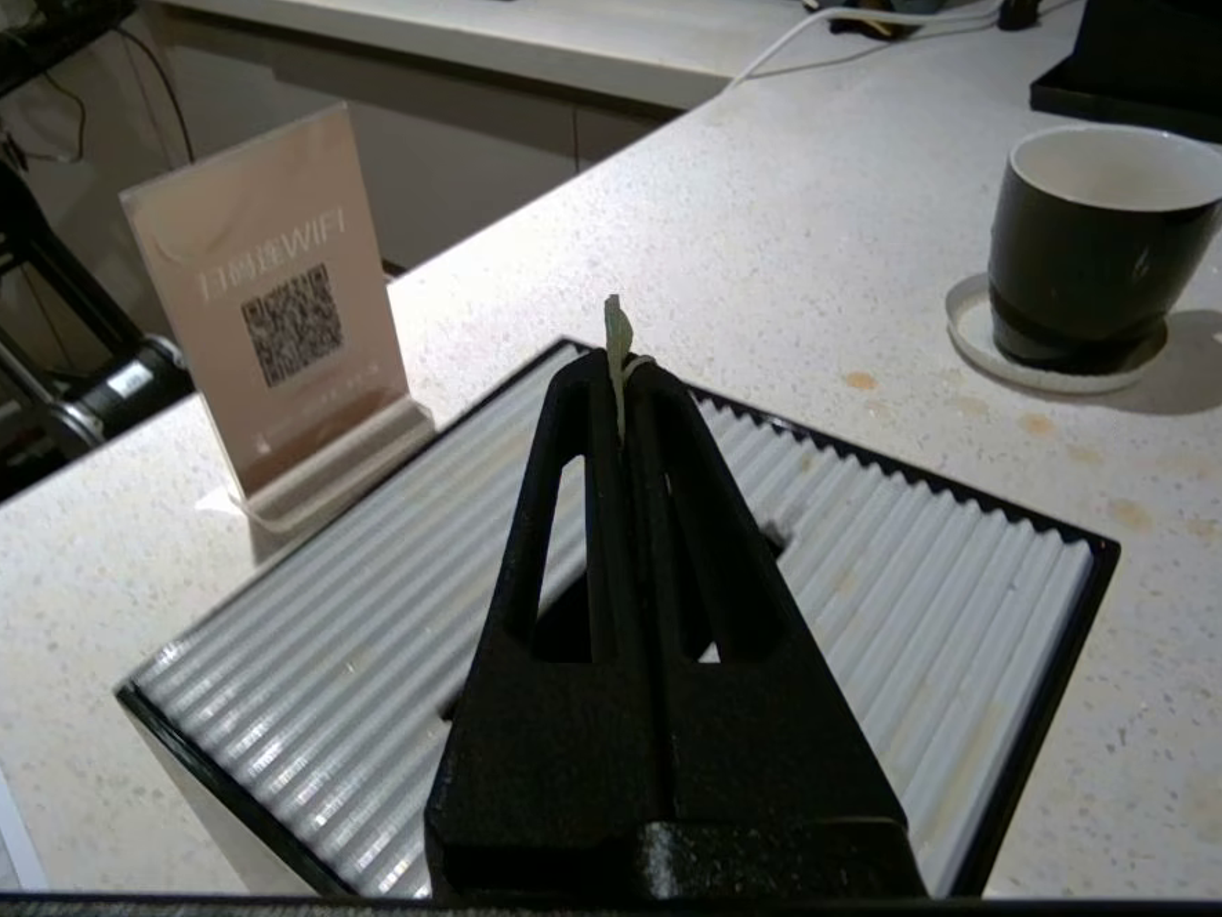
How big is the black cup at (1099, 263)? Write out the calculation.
True size ≈ 12.1 cm
Edge pixels: (1074, 373), (1132, 127)
Size in the image = √((1132 − 1074)² + (373 − 127)²) = 253 px
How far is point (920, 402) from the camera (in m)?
0.435
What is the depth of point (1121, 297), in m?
0.395
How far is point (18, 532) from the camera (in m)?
0.415
